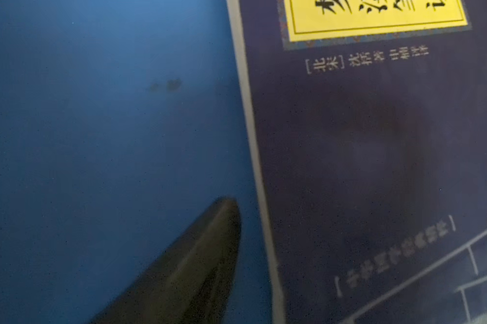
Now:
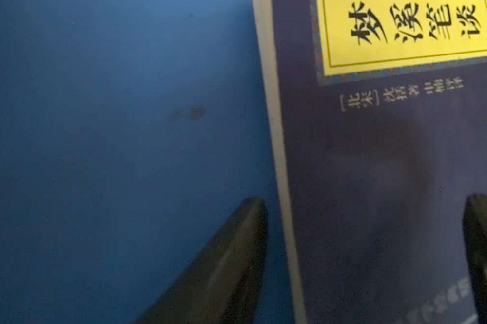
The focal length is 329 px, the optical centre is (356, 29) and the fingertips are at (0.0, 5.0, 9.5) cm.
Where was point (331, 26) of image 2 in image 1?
out of view
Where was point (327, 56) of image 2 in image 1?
[292, 24]
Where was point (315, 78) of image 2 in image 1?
[280, 44]
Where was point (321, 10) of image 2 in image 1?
out of view
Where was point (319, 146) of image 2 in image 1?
[285, 106]
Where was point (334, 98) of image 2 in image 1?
[299, 62]
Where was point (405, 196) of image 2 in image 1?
[372, 151]
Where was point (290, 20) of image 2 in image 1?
out of view
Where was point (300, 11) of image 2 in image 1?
out of view
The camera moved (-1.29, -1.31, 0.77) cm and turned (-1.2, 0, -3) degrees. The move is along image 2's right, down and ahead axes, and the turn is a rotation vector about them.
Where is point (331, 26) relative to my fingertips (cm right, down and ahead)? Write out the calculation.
Same point in image 1: out of view, so can't triangulate
Depth by eye ≈ 10.8 cm
Right of the camera = (x - centre x) × depth / focal length = (331 - 356) × 10.8 / 329 = -0.8 cm
Down from the camera = (y - centre y) × depth / focal length = (26 - 29) × 10.8 / 329 = -0.1 cm
Offset = (right, down, depth) - fingertips = (-0.8, -0.1, 10.8) - (0.0, 5.0, 9.5) = (-0.8, -5.1, 1.3) cm
Between the fingers? no
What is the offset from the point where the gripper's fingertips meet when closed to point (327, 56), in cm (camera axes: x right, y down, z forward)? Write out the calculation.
Same point in image 1: (292, 24)
Lens distortion: small
With the camera's turn undone = (292, 24) rotated by (1.2, 0, 3) degrees = (292, 14)
Parallax in y = 14 - 56 = -42 px
Pixels from centre = 14 - 29 = -15 px
Depth = (focal length × move down - pixels from centre × move ahead) / parallax = (329 × (-1.31) - (-15) × 0.77) / (-42) = (-430.99 - (-11.55)) / (-42) = -419.44 / (-42) = 10.0 cm
Right of the camera = (x - centre x) × depth / focal length = (327 - 356) × 10.0 / 329 = -0.9 cm
Down from the camera = (y - centre y) × depth / focal length = (56 - 29) × 10.0 / 329 = 0.8 cm
Offset = (right, down, depth) - fingertips = (-0.9, 0.8, 10.0) - (0.0, 5.0, 9.5) = (-0.9, -4.2, 0.5) cm
Between the fingers? no
